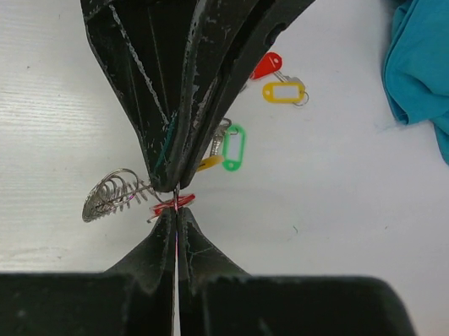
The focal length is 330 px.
**Question:** Is the green-tagged key @ (235, 138) within reach for the gripper fingertips if they can only go 30 centimeters in a straight line?
**Answer:** Yes

**Question:** Tell me whether the red tag @ (271, 63) needs to go down or up in the image to reach the green-tagged key @ (235, 138).
**Answer:** Down

**Question:** What's the horizontal direction, as seen in this image, that the yellow tag @ (281, 93) should be moved to line up with the gripper?
**Answer:** Left

**Question:** Judging by the photo, are the gripper fingertips left of the red tag @ (271, 63) or right of it?
**Answer:** Left

**Question:** Along the gripper's pointing axis, does a displacement of 20 centimeters leave the fingertips short of the plane level with the red tag @ (271, 63)?
**Answer:** Yes

